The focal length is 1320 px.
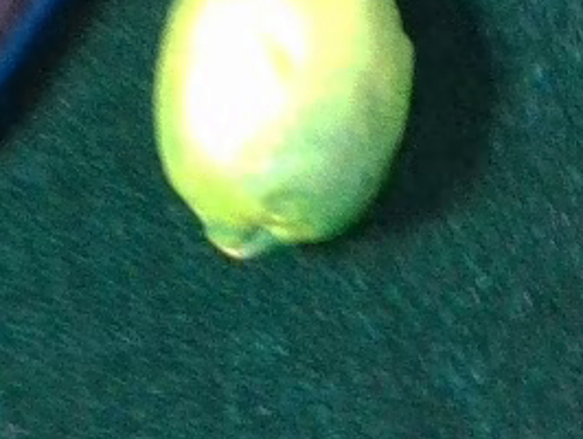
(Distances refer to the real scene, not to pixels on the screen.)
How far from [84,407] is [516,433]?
11.8 centimetres

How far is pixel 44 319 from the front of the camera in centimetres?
37.1

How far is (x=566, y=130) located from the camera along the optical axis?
0.359m

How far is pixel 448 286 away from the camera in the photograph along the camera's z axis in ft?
1.190

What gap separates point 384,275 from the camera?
0.364m

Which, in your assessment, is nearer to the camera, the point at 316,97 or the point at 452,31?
the point at 316,97

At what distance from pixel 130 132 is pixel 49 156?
0.024m

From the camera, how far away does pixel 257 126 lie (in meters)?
0.307

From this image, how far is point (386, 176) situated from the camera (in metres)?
0.362

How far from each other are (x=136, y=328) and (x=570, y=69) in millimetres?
138

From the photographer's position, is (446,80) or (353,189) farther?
(446,80)

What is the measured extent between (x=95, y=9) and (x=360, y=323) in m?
0.114

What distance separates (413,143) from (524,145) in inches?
1.18

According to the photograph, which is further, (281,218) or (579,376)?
(579,376)

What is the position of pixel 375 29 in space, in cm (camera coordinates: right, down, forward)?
(2.0, -4.5, 31.5)

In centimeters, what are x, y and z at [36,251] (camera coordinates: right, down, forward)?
(-7.2, 0.9, 37.1)

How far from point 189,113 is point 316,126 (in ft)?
0.102

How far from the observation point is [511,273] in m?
0.362

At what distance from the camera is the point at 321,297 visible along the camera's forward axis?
36.5 centimetres

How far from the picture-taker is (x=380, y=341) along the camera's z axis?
0.364 m

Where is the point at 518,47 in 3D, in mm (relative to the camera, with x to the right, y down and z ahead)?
(62, -47, 360)
